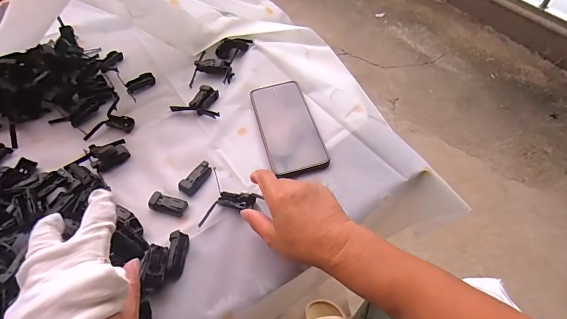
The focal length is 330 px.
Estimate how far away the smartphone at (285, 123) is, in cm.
47.8
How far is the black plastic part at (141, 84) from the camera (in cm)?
54.9
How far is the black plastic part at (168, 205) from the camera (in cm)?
41.1
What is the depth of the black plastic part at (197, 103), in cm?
50.8
